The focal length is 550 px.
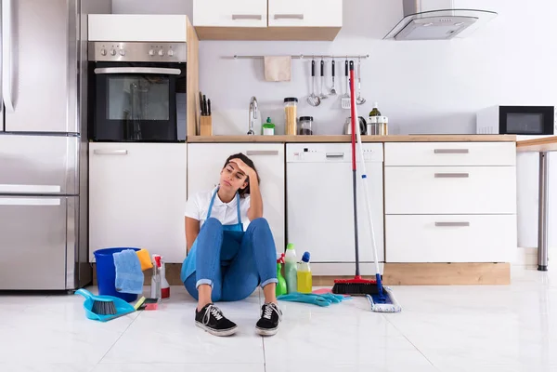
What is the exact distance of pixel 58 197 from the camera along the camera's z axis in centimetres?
289

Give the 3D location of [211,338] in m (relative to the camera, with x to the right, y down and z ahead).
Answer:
(-0.25, 0.57, 2.04)

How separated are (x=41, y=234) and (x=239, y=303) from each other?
1.12 m

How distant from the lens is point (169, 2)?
3.73 metres

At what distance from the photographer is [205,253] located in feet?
7.58

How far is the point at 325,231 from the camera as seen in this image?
10.3 ft

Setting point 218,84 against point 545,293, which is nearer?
point 545,293

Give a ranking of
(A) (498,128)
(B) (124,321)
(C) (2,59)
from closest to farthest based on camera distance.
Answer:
(B) (124,321), (C) (2,59), (A) (498,128)

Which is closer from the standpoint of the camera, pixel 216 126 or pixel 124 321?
pixel 124 321

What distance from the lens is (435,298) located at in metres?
2.81

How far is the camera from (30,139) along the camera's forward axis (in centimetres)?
288

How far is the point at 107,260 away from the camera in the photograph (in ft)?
8.90

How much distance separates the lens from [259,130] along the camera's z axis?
12.1 ft

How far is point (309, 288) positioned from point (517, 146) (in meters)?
1.48

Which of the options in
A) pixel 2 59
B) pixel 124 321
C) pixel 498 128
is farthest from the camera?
pixel 498 128

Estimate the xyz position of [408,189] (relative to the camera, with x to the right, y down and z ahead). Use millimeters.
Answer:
(747, 19, 3127)

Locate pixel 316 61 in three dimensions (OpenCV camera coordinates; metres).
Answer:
(0.26, -0.86, 3.78)

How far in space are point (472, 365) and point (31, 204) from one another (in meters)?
2.28

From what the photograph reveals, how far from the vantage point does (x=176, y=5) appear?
147 inches

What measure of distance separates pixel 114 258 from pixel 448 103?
2.47m

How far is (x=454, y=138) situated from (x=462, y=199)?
1.16ft

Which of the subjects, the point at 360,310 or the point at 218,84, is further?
the point at 218,84

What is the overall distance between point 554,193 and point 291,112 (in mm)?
1973
